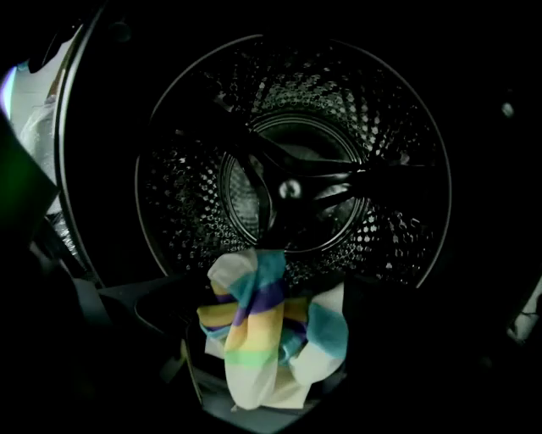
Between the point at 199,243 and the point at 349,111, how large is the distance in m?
0.53

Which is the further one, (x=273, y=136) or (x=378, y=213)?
(x=273, y=136)

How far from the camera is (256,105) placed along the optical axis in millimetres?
288

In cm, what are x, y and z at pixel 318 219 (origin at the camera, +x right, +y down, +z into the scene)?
(17.0, 2.9, 43.1)

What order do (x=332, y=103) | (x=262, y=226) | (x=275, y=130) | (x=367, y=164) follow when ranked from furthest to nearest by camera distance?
1. (x=262, y=226)
2. (x=275, y=130)
3. (x=367, y=164)
4. (x=332, y=103)

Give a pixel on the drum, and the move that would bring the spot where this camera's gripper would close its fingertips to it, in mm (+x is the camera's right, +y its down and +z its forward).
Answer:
[381, 169], offset (288, -158, 148)

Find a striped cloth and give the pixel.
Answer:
[253,340]

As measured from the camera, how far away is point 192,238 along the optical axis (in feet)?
1.08

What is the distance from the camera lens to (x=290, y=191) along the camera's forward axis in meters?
0.45

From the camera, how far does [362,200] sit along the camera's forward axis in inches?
14.18

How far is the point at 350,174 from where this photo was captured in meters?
0.36

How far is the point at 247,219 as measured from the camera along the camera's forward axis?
49.6cm

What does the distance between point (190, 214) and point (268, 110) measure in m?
0.39

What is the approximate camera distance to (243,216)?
499 millimetres

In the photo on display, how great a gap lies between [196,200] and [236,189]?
0.523ft

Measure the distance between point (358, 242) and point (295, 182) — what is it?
0.28m

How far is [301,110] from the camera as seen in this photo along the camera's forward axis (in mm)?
316

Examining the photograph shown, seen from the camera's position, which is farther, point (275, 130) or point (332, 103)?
point (275, 130)

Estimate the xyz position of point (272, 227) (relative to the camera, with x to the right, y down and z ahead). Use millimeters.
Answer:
(7, 60, 473)
